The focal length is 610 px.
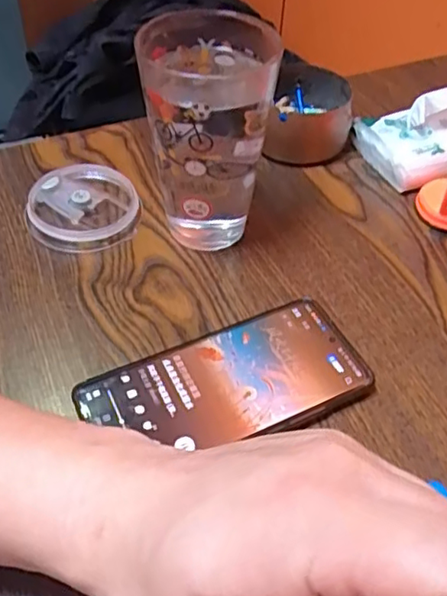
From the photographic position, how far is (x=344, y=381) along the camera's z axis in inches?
13.98

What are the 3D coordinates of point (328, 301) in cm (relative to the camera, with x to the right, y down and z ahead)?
(7.1, 0.2, 41.2)

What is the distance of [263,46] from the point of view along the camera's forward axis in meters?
0.389

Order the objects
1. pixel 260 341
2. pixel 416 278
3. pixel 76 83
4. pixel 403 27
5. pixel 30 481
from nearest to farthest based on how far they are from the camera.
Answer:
1. pixel 30 481
2. pixel 260 341
3. pixel 416 278
4. pixel 76 83
5. pixel 403 27

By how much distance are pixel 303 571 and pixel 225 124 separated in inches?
10.18

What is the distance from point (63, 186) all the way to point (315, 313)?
218mm

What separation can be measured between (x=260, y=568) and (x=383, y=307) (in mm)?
277

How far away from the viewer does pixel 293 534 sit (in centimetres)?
16.1

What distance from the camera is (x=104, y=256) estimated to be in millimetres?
435

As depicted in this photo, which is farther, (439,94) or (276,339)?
(439,94)

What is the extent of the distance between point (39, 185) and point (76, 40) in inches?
30.82

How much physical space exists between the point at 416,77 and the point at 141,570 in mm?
587

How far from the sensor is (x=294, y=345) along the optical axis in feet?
1.217

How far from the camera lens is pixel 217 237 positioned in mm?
445

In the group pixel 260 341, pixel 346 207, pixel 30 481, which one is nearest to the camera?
pixel 30 481

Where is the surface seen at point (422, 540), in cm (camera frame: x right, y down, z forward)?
(4.9, 6.0, 15.1)

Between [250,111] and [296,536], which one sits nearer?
[296,536]

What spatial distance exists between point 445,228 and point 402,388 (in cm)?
15.6

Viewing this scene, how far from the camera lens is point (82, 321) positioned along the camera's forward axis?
0.395 meters

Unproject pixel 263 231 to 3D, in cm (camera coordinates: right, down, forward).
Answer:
(3.0, -5.0, 45.7)

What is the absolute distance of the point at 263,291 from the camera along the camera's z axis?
41.4cm

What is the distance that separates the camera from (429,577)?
0.146m

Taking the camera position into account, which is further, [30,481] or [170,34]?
[170,34]
